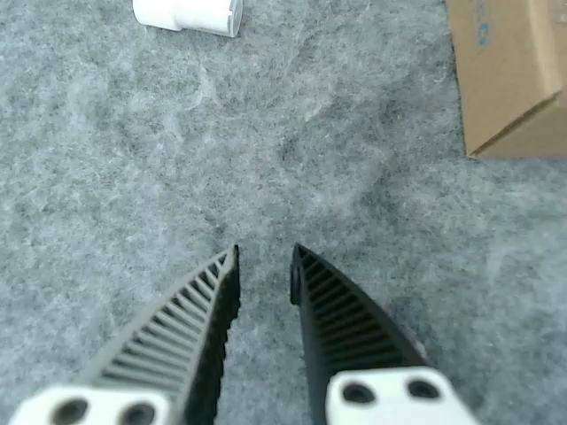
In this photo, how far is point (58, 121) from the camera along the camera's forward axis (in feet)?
0.535

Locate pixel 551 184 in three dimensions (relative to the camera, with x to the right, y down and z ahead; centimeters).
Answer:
(9.7, -1.2, 14.5)

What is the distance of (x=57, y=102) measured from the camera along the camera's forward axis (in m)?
0.165

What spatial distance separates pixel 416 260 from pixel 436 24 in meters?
0.096

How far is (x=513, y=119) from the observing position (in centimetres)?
11.8

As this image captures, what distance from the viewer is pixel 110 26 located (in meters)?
0.171

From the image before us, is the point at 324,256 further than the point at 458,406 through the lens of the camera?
Yes

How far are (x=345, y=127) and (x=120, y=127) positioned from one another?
0.090m

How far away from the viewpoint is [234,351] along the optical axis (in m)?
0.140

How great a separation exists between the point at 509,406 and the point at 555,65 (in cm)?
10.5

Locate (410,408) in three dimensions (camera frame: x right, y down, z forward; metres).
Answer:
(0.023, 0.035, 0.073)

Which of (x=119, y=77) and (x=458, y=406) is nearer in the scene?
(x=458, y=406)

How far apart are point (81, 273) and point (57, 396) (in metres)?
0.086

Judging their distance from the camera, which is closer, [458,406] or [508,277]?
[458,406]

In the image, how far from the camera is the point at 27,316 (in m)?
0.147

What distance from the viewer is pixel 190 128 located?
15.8 cm

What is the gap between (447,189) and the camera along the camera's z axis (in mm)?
147

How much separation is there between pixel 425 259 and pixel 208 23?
12.3cm

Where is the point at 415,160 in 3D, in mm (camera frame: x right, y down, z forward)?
(50, -21, 150)

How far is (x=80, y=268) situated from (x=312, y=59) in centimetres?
12.1

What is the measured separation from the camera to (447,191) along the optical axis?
0.482 feet
